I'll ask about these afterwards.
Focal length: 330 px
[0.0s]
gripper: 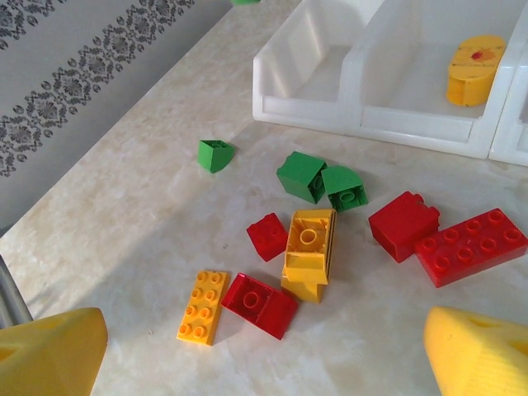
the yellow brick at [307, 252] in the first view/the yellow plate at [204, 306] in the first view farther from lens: the yellow plate
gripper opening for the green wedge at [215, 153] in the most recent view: 1.7 inches
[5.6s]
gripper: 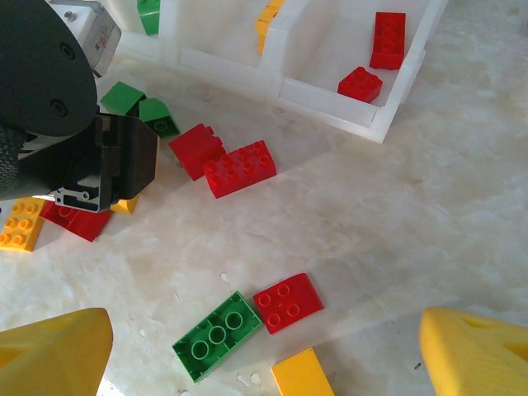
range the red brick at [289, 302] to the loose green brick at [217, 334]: 2.3 inches
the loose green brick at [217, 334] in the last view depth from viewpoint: 9.6 inches
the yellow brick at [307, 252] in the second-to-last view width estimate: 1.3 inches
